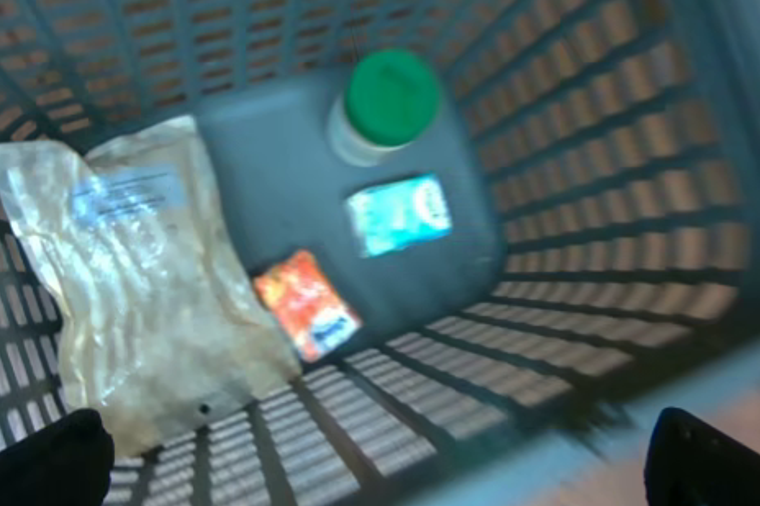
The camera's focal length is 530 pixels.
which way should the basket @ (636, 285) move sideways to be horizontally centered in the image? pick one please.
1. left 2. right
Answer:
1
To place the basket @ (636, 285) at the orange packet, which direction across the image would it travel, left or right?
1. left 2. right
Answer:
1
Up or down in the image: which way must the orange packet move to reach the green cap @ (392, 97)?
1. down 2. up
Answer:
2
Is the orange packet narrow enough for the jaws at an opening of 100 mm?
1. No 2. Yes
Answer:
2
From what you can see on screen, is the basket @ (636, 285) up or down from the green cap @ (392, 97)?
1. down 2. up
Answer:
1
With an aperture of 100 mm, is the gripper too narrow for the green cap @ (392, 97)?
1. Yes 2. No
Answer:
2
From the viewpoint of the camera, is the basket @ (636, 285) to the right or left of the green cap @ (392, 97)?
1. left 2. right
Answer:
2
